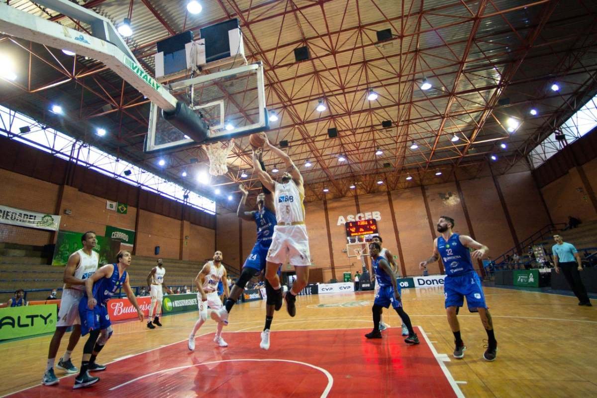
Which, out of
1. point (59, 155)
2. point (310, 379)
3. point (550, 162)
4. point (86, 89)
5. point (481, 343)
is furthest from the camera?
point (550, 162)

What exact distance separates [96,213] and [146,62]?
1259 cm

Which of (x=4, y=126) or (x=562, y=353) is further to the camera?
(x=4, y=126)

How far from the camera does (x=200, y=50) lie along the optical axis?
19.8 ft

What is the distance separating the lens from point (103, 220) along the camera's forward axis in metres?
20.9

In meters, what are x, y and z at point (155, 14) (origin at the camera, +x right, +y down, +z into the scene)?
(-5.67, -7.34, 11.18)

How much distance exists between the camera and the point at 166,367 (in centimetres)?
427

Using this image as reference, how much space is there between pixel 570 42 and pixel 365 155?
47.3 feet

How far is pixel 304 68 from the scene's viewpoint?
50.5ft

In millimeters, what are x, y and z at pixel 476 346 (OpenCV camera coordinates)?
(2792, 2305, 4398)

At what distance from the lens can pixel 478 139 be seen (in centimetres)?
2448

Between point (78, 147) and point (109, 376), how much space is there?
2094cm

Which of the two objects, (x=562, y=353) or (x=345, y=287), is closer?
(x=562, y=353)

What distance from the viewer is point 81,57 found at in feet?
44.0

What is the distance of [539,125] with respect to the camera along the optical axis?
22500mm

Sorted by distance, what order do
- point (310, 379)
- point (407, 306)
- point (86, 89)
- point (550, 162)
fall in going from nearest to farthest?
point (310, 379) → point (407, 306) → point (86, 89) → point (550, 162)

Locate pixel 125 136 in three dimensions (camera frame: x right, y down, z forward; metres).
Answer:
(-11.44, -4.15, 18.59)

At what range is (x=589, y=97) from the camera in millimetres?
19062

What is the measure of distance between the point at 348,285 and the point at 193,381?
22.3 metres

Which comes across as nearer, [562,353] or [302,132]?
[562,353]

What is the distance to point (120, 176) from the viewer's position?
74.0 ft

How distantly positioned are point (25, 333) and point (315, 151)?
1947 centimetres

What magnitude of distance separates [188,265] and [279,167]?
12772 mm
